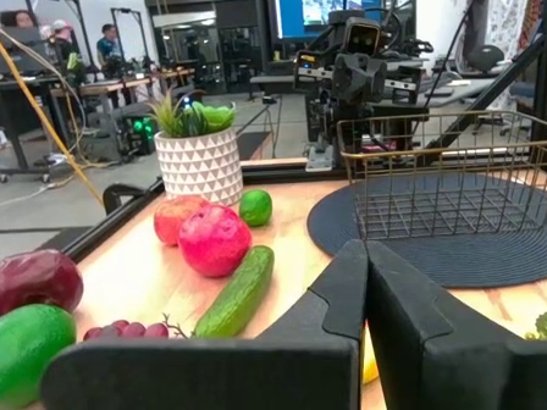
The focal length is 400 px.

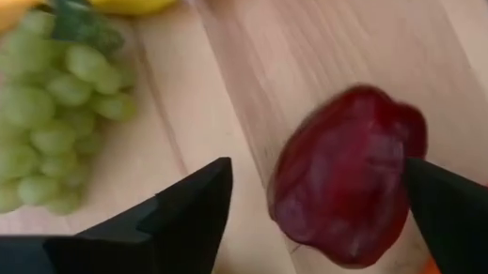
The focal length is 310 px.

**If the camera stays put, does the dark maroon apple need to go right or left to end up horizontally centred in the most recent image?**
left

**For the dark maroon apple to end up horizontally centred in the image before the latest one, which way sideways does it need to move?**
right

